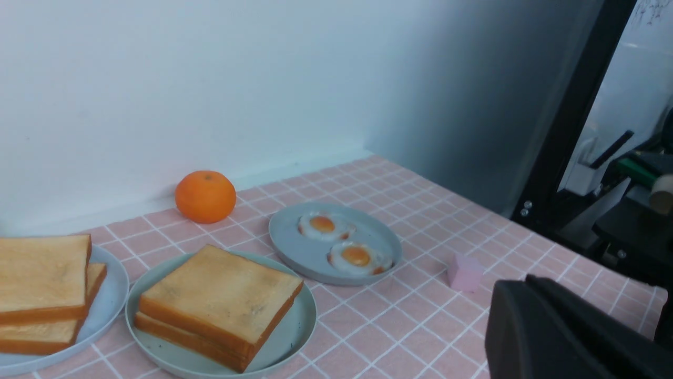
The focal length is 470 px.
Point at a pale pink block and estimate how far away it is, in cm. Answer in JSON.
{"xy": [466, 270], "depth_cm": 61.8}
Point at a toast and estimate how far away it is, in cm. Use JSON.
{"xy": [225, 296], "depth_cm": 45.4}
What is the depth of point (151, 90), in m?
0.575
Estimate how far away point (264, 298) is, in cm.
46.6
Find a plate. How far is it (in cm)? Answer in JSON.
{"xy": [272, 361], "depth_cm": 45.2}
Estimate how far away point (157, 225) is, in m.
0.615
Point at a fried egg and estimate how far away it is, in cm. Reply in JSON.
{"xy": [354, 258], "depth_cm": 62.1}
